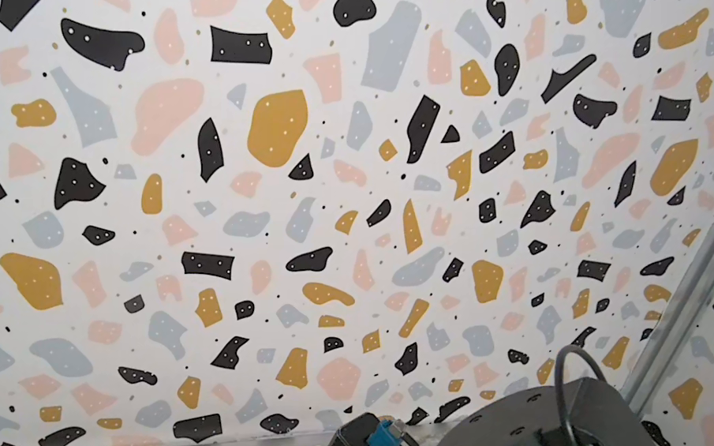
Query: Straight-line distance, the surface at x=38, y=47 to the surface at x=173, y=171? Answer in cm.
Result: 13.4
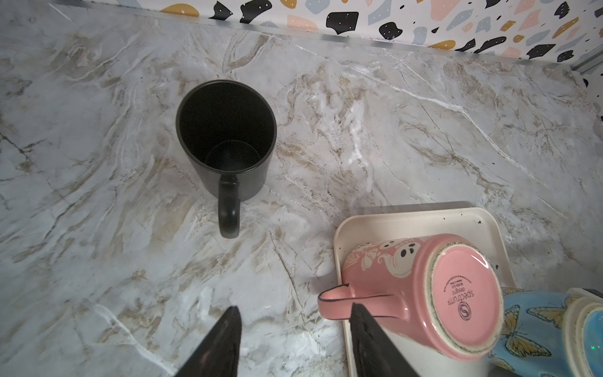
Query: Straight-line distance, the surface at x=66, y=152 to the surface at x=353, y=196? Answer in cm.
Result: 33.9
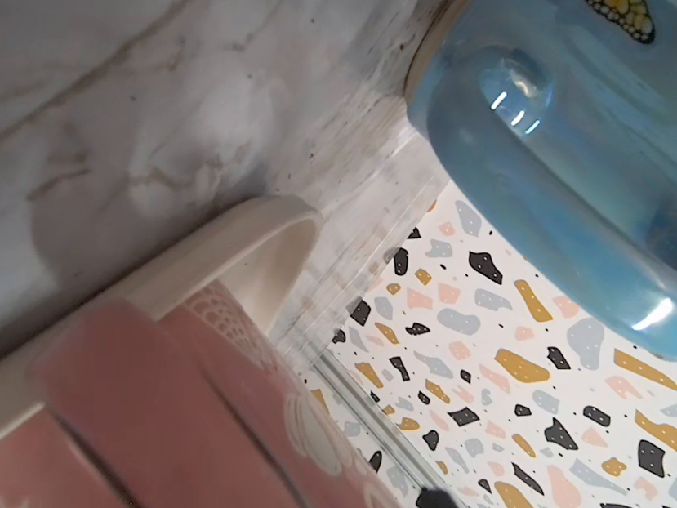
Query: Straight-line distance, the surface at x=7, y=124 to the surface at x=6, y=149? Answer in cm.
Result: 0.4
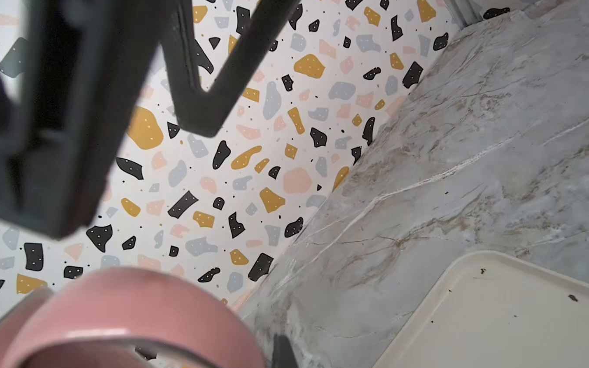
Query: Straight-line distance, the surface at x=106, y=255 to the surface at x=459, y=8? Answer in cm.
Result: 83.7
